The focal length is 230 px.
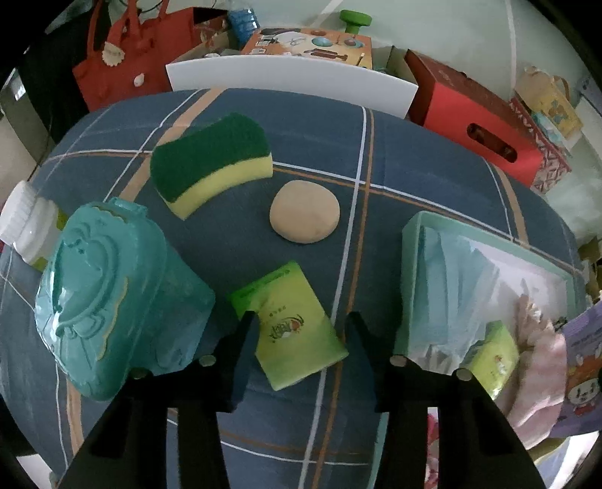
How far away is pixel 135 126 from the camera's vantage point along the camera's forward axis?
8.42 inches

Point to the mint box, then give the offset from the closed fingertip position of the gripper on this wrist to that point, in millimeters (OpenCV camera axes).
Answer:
[410, 241], offset (75, -47, 13)

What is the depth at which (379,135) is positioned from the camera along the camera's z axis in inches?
8.73

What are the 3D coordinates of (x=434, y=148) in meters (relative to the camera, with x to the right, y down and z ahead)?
(0.166, -0.137, 0.227)

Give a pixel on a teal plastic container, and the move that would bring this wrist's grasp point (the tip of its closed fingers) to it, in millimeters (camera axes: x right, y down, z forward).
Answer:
(105, 297), offset (-69, -21, -71)

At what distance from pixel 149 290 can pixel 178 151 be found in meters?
0.142

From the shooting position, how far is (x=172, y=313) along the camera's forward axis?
0.090 meters

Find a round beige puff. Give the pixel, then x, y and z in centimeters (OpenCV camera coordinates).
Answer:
(305, 213), at (0.4, -3.2, 16.2)

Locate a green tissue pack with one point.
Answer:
(294,331)

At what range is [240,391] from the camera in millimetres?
72

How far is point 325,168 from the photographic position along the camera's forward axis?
19.3 cm

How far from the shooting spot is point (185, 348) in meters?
0.113

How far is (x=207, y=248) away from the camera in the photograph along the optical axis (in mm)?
158

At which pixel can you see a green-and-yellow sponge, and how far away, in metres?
(211,162), 0.155 metres

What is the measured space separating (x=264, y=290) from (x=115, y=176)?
0.714ft

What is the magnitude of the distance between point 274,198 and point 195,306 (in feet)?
0.311

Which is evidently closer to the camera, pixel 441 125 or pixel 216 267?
pixel 216 267

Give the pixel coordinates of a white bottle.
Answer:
(26,222)

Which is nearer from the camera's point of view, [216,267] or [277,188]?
[216,267]

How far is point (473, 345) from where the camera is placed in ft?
0.397

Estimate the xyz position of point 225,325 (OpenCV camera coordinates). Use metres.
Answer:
(-0.048, 0.043, 0.141)

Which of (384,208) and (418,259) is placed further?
(384,208)

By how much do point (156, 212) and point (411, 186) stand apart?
232mm
